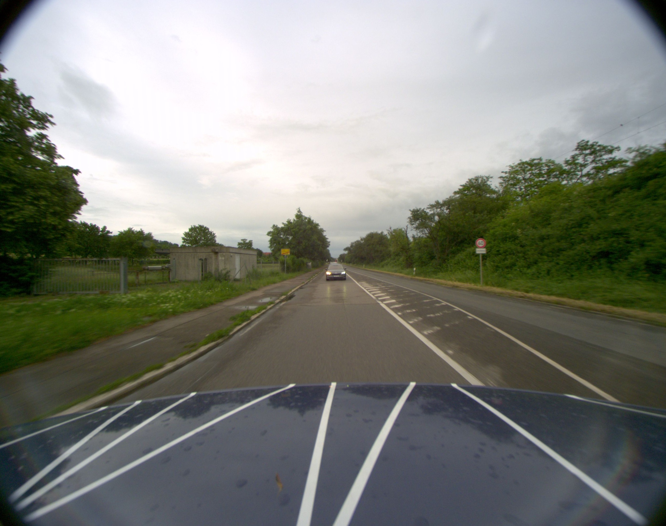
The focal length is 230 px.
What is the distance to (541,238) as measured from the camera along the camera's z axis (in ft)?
47.1

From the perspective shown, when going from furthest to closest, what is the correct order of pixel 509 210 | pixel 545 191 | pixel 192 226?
pixel 192 226
pixel 509 210
pixel 545 191

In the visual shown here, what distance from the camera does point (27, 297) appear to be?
11561 millimetres

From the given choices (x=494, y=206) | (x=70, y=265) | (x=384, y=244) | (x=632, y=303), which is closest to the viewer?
(x=632, y=303)

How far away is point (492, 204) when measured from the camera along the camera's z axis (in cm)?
2869

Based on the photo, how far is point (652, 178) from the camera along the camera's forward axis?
1114cm

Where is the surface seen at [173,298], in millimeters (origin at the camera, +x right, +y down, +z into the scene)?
(-6674, 1363, 9690)

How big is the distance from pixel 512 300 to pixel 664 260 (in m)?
5.01

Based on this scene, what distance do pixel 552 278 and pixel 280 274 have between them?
2004 centimetres

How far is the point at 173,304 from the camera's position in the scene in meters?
9.04

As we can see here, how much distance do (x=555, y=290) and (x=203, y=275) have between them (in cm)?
2564

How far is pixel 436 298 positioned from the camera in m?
9.88

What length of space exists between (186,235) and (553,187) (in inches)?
3557

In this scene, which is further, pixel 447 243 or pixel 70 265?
pixel 447 243

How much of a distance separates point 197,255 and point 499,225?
25.4 metres

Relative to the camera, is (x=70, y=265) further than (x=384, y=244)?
No

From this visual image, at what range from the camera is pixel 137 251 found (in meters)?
61.5

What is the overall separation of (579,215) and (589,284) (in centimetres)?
527

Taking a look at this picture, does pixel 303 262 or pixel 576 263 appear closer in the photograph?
pixel 576 263

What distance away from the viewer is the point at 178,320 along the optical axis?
22.1 ft

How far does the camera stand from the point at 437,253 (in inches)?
994

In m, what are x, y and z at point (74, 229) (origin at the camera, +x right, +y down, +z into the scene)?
(-14.30, -1.97, 12.88)

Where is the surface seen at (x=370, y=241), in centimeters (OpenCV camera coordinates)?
(866, -580, 5630)
